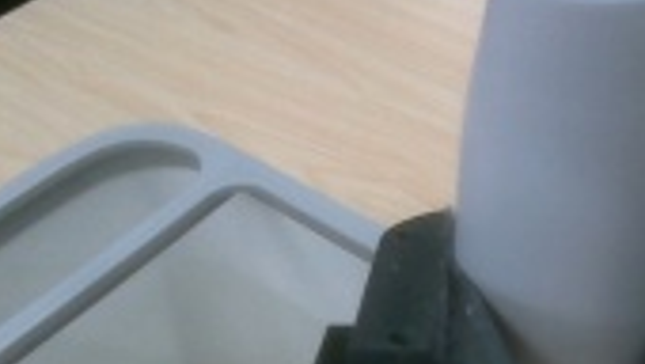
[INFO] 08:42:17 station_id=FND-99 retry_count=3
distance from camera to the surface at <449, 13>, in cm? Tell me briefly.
40.6 centimetres or so.
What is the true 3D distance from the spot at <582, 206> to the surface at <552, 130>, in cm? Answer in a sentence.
That's roughly 0.8 centimetres.
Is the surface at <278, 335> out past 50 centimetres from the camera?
Nope.
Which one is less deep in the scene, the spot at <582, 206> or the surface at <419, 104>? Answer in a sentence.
The spot at <582, 206> is in front.
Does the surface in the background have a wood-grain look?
Yes, it does.
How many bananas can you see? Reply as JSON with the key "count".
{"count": 0}
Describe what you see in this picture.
A grey, tray-like object with rounded, divided sections sits on a light wooden surface, with a smooth pale-grey rounded object and a dark piece, possibly part of the gripper, close up on the right.
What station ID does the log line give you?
The station ID is FND-99.
